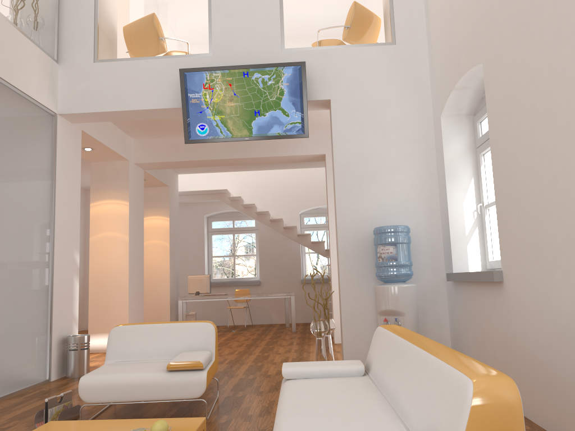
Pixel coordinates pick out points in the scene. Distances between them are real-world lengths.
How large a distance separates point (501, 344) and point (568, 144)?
1.76m

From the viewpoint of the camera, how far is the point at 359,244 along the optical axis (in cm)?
538

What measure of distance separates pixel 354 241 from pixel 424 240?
0.76 meters

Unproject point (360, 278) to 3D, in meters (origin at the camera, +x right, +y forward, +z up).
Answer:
(0.78, 5.34, -0.68)

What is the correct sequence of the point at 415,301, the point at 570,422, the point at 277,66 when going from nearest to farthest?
the point at 570,422 → the point at 415,301 → the point at 277,66

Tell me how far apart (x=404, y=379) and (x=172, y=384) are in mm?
1915

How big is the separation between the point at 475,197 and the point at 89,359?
181 inches

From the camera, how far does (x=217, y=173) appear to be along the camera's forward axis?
12149 mm

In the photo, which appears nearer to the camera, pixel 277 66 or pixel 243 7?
pixel 277 66

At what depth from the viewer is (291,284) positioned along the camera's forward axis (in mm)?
11709

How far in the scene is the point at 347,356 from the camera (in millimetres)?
5237

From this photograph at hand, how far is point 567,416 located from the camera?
2810mm

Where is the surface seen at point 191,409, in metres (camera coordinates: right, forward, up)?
(-0.75, 3.92, -1.53)

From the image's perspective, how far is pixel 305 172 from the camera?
12041 millimetres

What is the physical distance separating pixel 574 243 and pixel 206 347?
112 inches

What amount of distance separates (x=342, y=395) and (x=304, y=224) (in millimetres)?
9613

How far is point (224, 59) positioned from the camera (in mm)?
5738

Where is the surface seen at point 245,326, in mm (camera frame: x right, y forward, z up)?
(-906, 10782, -2413)

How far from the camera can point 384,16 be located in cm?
572

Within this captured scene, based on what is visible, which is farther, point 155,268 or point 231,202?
point 231,202

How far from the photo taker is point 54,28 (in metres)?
5.80

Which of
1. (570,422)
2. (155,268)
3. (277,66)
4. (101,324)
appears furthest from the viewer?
(155,268)

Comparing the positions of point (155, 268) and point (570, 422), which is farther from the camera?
point (155, 268)
